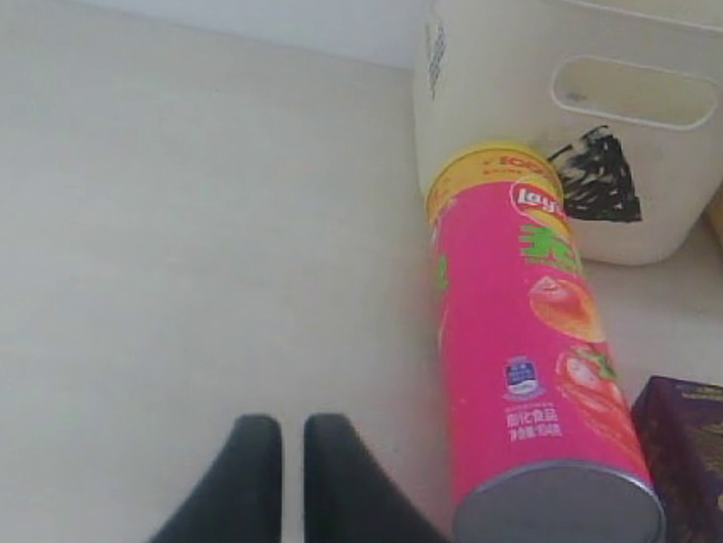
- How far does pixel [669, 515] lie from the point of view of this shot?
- ~330 mm
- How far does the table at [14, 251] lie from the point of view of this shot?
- ~394 mm
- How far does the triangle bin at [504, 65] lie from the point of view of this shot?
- ~415 mm
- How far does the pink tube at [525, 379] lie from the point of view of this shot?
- ~300 mm
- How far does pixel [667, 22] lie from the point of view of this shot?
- ~386 mm
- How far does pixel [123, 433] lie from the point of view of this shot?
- ~322 mm
